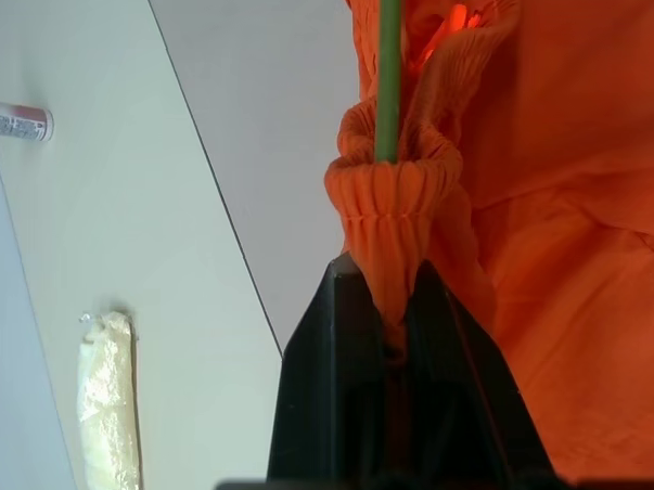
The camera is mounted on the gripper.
Out of the point at x=404, y=224 and the point at x=56, y=132, closest to the camera is the point at x=404, y=224.
Out of the point at x=556, y=323 and the point at x=444, y=85, closest to the camera is the point at x=444, y=85.
Out of the point at x=379, y=327 and the point at x=184, y=346, closest to the camera is the point at x=379, y=327.
The camera is separated from the point at x=137, y=2 by 38.3 centimetres.
The point at x=556, y=323 and the point at x=56, y=132 are 53.5 centimetres apart.
